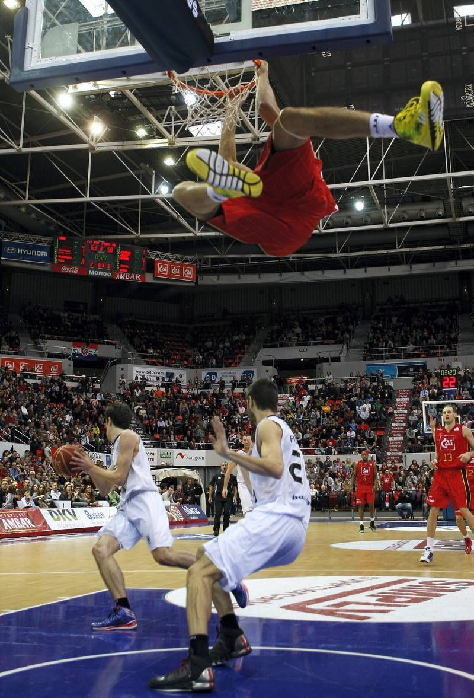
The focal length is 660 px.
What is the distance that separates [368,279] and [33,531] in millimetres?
28495

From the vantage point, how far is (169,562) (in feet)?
17.3

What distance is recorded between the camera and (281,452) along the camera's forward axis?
3.96 meters

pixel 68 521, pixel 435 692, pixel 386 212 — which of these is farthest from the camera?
pixel 386 212

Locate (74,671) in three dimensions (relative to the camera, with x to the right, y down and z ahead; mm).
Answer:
(-974, 1937, 3941)

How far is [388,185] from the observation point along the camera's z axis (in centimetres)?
2739

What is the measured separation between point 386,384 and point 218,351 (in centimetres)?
1108

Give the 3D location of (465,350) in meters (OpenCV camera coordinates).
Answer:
(11.84, 0.09, 34.00)

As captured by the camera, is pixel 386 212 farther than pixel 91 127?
Yes

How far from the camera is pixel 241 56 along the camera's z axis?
16.5 feet

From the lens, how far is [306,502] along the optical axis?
4148 mm

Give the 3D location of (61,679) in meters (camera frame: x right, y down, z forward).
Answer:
(-1.00, 1.89, 3.76)

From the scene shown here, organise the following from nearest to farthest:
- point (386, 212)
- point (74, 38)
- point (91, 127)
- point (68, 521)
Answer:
point (74, 38) → point (68, 521) → point (91, 127) → point (386, 212)

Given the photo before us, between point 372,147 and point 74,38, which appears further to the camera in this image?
point 372,147

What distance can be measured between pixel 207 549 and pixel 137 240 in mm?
28937

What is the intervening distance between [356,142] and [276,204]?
20.3 meters

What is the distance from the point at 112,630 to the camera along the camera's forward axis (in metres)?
5.14

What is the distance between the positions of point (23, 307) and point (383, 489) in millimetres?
22717

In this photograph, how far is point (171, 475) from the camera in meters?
25.2

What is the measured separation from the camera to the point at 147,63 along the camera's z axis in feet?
17.0

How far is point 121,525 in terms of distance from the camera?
565 cm

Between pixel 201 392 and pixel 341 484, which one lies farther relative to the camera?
pixel 201 392

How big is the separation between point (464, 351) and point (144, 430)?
55.5 ft
